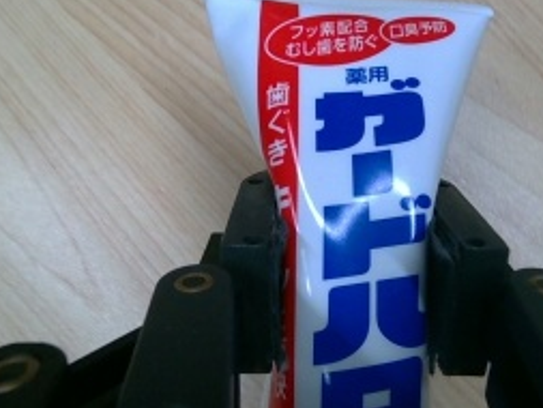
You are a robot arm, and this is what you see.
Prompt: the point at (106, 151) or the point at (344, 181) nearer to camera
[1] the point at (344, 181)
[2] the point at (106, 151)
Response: 1

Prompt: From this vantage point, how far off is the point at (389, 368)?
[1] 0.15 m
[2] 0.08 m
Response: 2

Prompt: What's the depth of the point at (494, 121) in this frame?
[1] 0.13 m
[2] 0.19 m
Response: 1

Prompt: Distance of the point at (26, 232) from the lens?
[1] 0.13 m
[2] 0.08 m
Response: 1

